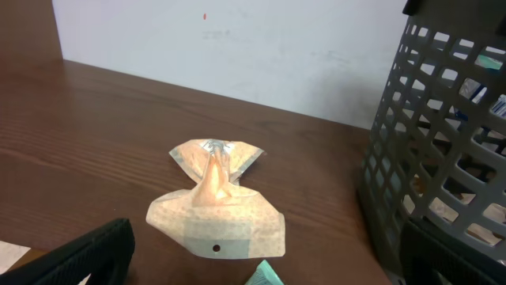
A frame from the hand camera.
### Say whether the arm needs to shift left or right to align with the twisted cream packet near (x=217, y=217). Reply in plain English.
I'd say left.

### How far is the twisted cream packet near (x=217, y=217) in front of your fingers, counting only the gripper's forward direction? Reply in plain English.
Around 5.0 inches to go.

